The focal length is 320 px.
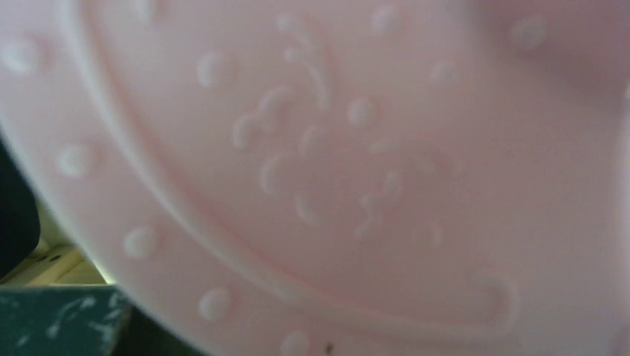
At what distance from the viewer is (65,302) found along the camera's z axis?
32 mm

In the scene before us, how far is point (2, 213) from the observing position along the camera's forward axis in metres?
0.321

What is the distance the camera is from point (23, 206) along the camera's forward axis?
0.329 m

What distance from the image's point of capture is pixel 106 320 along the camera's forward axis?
0.102 feet

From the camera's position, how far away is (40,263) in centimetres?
36.5

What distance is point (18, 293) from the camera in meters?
0.033

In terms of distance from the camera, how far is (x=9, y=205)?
0.321 meters
